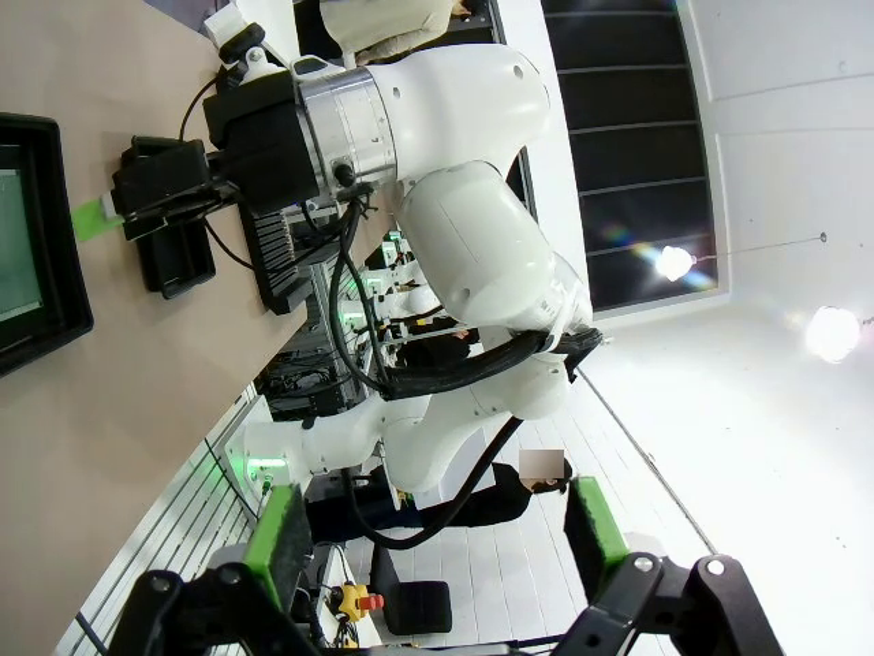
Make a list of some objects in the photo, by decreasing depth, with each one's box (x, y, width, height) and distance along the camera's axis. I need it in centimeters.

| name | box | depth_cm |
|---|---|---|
| hanging light bulb | [656, 246, 42, 36] | 471.7 |
| hanging light bulb | [806, 306, 56, 58] | 345.3 |
| black chair | [369, 547, 83, 89] | 244.7 |
| black ribbed rack | [240, 206, 96, 108] | 90.6 |
| black plastic tray | [135, 220, 81, 79] | 55.9 |
| black plastic tray | [0, 113, 93, 263] | 33.8 |

